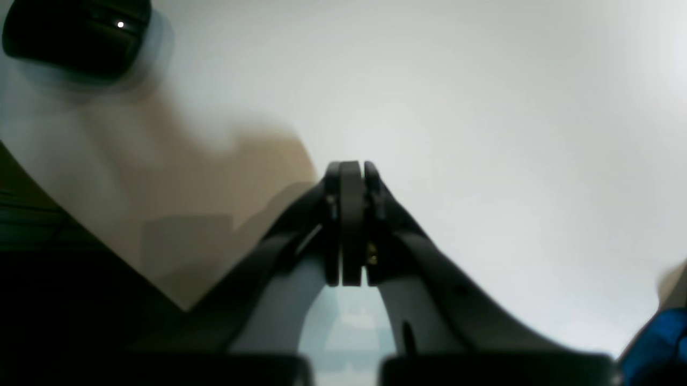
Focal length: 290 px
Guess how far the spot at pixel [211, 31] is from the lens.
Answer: 0.180 metres.
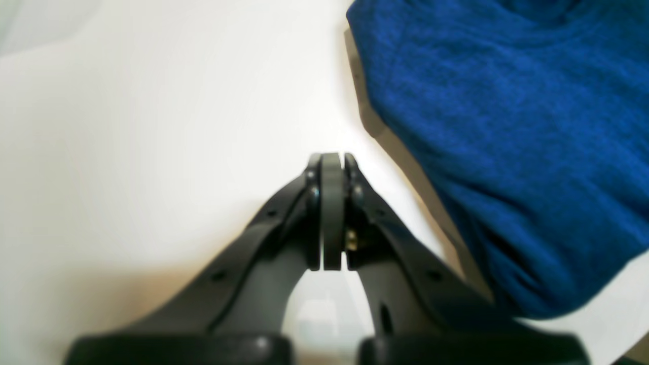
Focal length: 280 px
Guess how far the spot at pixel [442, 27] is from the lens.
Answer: 0.148 metres.
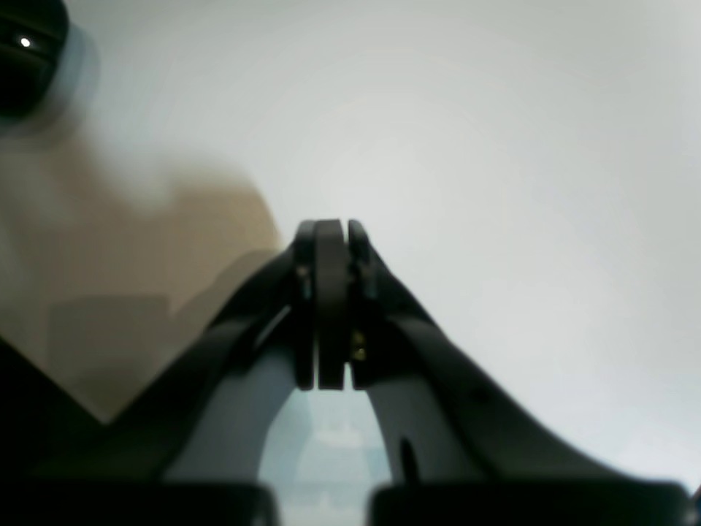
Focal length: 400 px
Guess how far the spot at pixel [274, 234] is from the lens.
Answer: 0.162 metres.
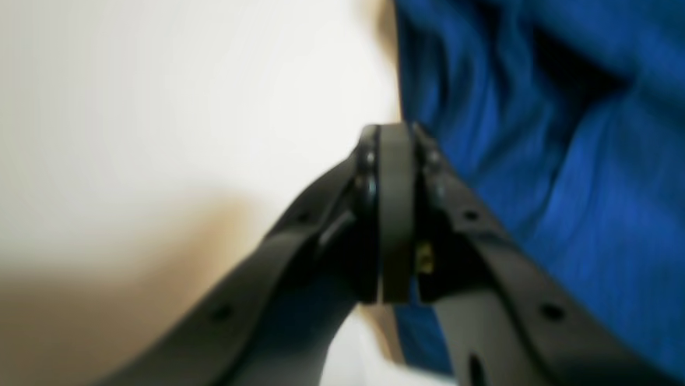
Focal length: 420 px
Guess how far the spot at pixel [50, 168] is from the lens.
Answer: 0.210 metres.
